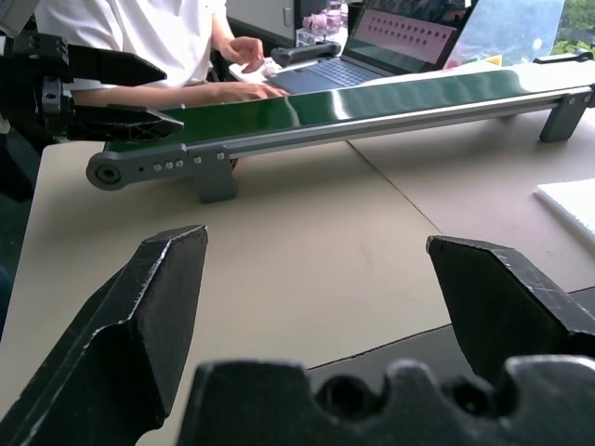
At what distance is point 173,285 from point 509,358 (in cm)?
6.6

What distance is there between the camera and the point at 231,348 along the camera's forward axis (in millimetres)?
235

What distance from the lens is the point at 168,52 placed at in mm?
805

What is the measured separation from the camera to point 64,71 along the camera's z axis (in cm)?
26.3

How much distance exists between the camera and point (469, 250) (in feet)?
0.272

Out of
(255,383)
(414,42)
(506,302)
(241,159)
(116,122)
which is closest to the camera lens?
(255,383)

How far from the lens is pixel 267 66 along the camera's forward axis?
3.096 ft

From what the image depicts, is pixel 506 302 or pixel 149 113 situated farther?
pixel 149 113

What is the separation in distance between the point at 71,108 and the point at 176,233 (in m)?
0.245

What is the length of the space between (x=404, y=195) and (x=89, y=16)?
663 mm

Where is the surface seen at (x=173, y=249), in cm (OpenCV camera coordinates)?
(-2.5, 0.6, 7.7)

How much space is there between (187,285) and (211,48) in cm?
102.5

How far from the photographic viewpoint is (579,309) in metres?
0.061

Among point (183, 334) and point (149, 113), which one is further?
point (149, 113)

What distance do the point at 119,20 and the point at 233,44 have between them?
261mm

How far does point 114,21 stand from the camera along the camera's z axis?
69.9 cm

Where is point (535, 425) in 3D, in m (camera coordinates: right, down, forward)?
(0.030, 0.025, 0.045)

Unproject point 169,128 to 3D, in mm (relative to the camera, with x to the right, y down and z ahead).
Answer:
(-111, -84, 330)

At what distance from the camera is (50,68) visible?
10.04 inches

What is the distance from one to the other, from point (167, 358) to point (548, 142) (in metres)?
0.513

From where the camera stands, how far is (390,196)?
0.379 meters

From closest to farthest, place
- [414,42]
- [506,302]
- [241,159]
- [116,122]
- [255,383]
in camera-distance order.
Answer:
[255,383]
[506,302]
[116,122]
[241,159]
[414,42]

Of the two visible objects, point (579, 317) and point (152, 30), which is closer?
point (579, 317)
